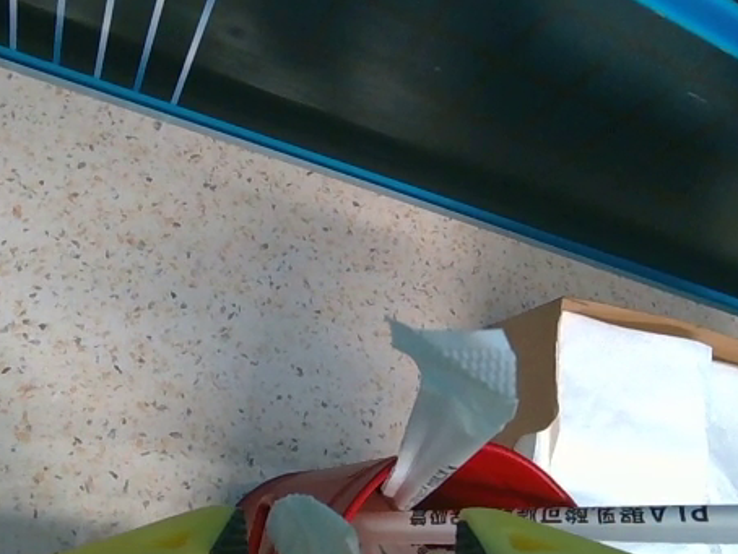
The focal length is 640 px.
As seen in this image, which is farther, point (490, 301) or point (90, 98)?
point (490, 301)

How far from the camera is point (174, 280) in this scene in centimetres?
27.1

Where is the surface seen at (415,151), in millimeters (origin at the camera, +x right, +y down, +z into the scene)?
(24, -67, 344)

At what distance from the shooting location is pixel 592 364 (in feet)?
1.00

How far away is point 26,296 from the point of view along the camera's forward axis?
0.790ft

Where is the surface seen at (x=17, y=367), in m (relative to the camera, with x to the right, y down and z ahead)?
(-0.133, 0.034, 0.230)

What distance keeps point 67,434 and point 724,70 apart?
1.013ft

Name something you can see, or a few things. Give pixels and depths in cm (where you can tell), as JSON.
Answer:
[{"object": "white-wrapped straw", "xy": [308, 545]}, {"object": "red plastic cup", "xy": [519, 486], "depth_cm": 18.9}]

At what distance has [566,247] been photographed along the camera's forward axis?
0.41 metres

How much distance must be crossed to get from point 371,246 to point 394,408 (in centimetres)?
8.3

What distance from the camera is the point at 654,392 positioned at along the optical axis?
312mm

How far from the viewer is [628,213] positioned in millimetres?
388

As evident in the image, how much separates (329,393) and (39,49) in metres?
0.20

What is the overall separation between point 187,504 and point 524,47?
0.23m

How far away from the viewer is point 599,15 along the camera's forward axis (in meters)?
0.26

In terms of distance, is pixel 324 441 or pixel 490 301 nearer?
pixel 324 441

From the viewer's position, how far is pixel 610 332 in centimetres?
31.5
